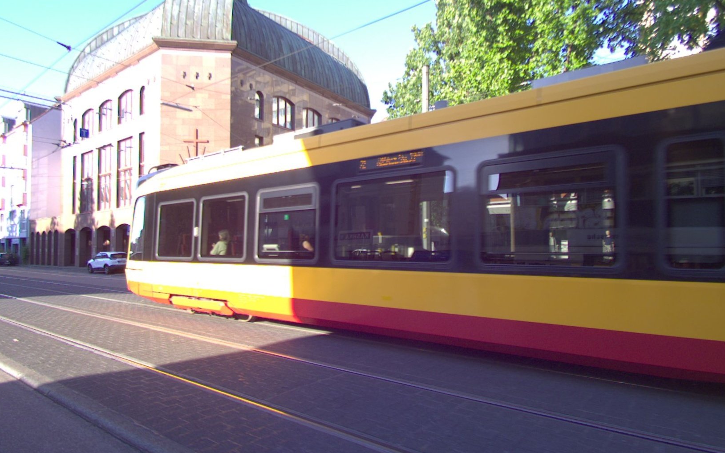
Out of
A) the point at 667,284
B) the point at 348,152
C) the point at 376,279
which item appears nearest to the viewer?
the point at 667,284

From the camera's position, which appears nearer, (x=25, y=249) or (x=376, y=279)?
(x=376, y=279)

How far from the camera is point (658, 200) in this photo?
21.6 ft

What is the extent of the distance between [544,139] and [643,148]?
922mm

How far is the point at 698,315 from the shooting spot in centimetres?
416

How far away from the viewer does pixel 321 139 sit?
23.0 feet

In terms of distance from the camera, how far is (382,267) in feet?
20.3

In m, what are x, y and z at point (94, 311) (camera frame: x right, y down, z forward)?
(-6.13, 1.89, 9.79)

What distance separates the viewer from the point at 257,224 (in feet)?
37.6

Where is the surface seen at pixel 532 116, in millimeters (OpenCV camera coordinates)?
(1919, -1209, 5162)

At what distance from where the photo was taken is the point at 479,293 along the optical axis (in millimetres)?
5334

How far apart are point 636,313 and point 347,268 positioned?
3582 mm

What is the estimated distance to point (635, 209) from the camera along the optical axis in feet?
22.1

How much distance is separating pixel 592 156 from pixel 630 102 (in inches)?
23.3

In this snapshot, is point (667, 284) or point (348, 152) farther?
point (348, 152)

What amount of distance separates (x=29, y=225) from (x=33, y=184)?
4.63 m

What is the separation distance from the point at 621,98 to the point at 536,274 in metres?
1.92

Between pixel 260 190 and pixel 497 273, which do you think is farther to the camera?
pixel 260 190

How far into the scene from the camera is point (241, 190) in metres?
8.16

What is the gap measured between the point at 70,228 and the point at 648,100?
47.7 m

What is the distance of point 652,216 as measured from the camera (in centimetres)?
662

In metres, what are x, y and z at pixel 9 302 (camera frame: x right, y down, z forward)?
(-9.60, 2.01, 11.55)

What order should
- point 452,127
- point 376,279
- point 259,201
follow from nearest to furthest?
point 452,127
point 376,279
point 259,201
